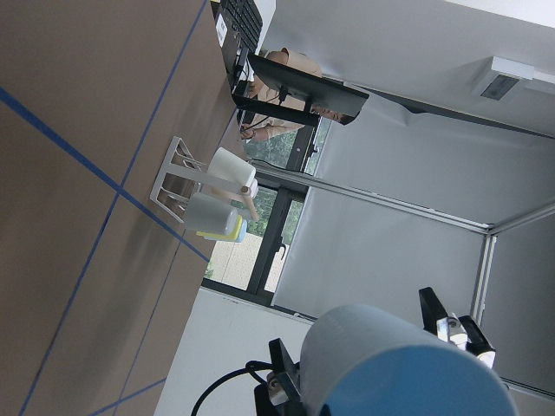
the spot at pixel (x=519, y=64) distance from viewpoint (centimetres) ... 233
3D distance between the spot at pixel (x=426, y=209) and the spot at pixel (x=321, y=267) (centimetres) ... 137
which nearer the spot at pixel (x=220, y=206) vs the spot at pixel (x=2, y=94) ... spot at pixel (x=2, y=94)
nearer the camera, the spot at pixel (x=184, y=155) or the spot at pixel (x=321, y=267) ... spot at pixel (x=184, y=155)
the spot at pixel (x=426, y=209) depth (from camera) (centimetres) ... 141
